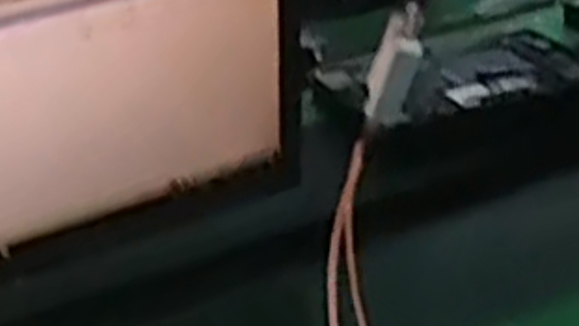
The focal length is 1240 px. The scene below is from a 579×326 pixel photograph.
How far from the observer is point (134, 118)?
86.4 centimetres

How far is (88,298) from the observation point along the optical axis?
0.888 metres

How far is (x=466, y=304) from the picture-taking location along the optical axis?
1123 mm

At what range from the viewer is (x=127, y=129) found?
865 mm

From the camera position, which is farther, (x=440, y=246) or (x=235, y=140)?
(x=440, y=246)

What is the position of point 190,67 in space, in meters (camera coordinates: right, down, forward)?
(-0.069, -0.066, 0.866)

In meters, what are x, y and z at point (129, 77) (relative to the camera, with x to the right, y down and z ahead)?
(-0.110, -0.059, 0.848)

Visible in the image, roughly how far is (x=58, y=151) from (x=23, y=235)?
0.205 feet

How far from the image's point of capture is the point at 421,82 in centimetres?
123.8

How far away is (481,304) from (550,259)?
7.8 cm

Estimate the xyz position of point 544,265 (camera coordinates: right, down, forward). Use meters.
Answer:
(0.215, 0.086, 1.072)

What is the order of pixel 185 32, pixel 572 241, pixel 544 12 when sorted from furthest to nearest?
pixel 544 12
pixel 572 241
pixel 185 32

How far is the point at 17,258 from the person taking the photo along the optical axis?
2.780ft

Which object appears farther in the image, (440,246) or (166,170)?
(440,246)

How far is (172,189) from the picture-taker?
0.892m

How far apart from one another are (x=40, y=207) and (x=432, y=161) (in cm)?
40.2

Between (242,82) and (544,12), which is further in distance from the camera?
(544,12)

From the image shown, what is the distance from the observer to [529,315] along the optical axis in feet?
3.517

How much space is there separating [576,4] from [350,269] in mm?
801

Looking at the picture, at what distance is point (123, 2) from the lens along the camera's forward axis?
812 millimetres

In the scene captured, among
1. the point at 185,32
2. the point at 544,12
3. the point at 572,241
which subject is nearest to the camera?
the point at 185,32

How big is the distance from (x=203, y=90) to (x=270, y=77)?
5.0 cm

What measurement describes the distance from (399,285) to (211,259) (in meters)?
0.279
